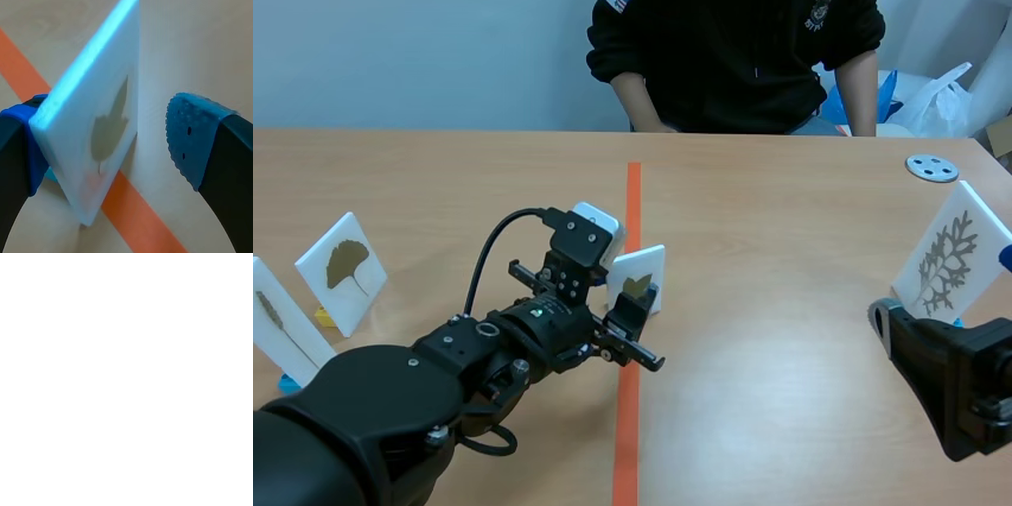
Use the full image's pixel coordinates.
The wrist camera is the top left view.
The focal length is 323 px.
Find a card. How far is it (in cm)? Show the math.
Position in the image: (99, 104)
Opposite edges: (57, 178), (139, 14)
Size in pixels = √((139 - 57)² + (178 - 14)²) = 183 px
Physical size ≈ 7.3 cm
Depth = focal length × physical size / size in pixels = 323 × 7.3 / 183 = 12.9 cm
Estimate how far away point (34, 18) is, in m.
0.246
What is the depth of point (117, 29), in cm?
11.7
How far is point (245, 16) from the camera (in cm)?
23.2
